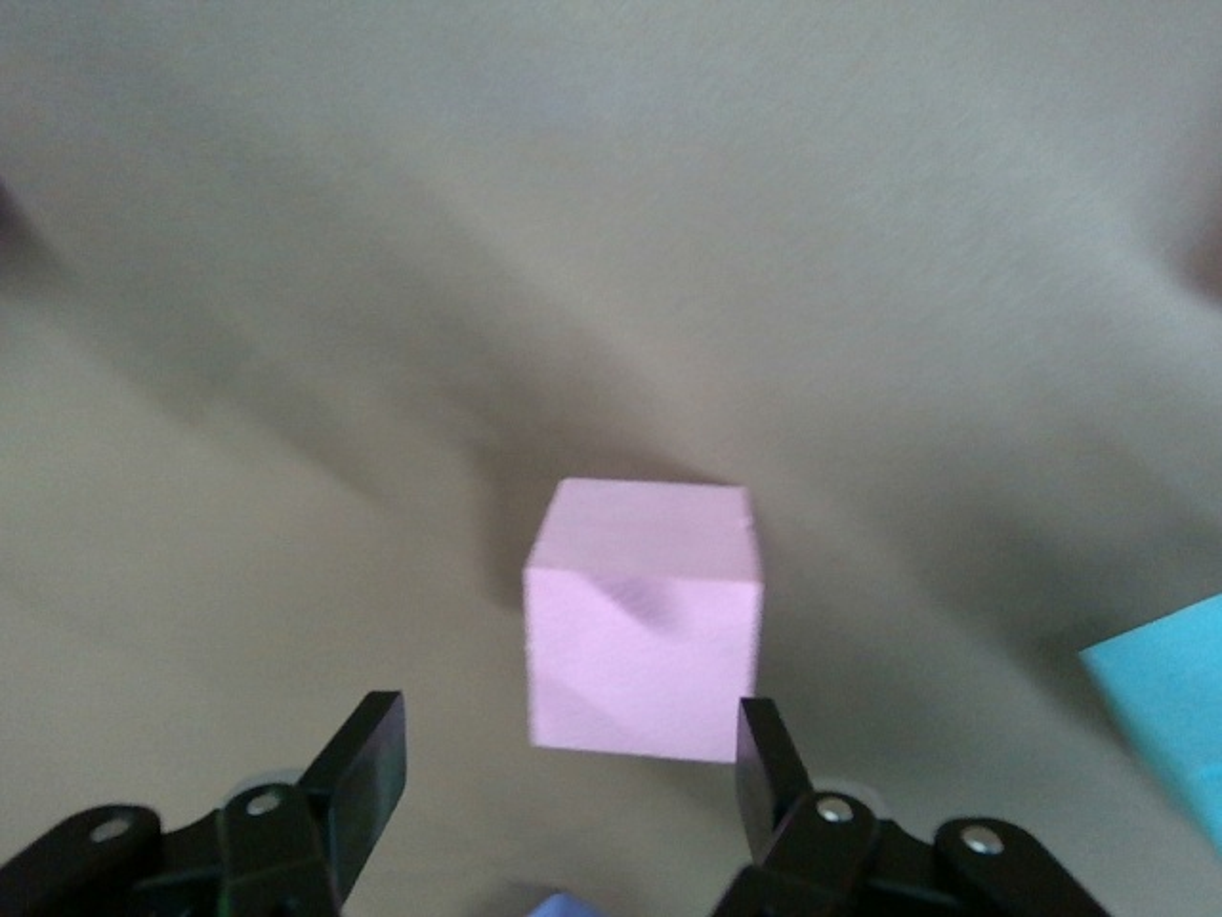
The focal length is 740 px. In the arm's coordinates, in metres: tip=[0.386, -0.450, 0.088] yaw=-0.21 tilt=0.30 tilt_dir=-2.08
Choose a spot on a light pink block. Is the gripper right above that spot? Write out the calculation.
Light pink block: at (642, 572)
Where the gripper would land: (589, 652)
Offset right in the picture ≈ 0.013 m
Offset up in the picture ≈ 0.023 m
Picture right, in the arm's axes = (cos(yaw), sin(yaw)) = (cos(-0.21), sin(-0.21)) = (0.978, -0.208)
Picture up, in the arm's axes = (-sin(yaw), cos(yaw)) = (0.208, 0.978)
Move = offset right × picture right + offset up × picture up = 0.013 × (0.978, -0.208) + 0.023 × (0.208, 0.978) = (0.017, 0.020) m
Goal = tip + move = (0.386, -0.450) + (0.017, 0.020) = (0.403, -0.430) m
Length of the move = √(0.017² + 0.020²) = 0.026 m
Lined up (within 0.02 m)? 0.026 ≥ 0.02, so no
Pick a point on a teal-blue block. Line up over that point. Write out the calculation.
Teal-blue block: at (1156, 673)
Where the gripper would land: (589, 652)
Offset right in the picture ≈ 0.172 m
Offset up in the picture ≈ -0.030 m
Picture right, in the arm's axes = (cos(yaw), sin(yaw)) = (cos(-0.21), sin(-0.21)) = (0.978, -0.208)
Picture up, in the arm's axes = (-sin(yaw), cos(yaw)) = (0.208, 0.978)
Move = offset right × picture right + offset up × picture up = 0.172 × (0.978, -0.208) + (-0.030) × (0.208, 0.978) = (0.162, -0.065) m
Goal = tip + move = (0.386, -0.450) + (0.162, -0.065) = (0.548, -0.515) m
Length of the move = √(0.162² + (-0.065)²) = 0.175 m
Lined up to begin with (within 0.02 m)? 0.175 ≥ 0.02, so no
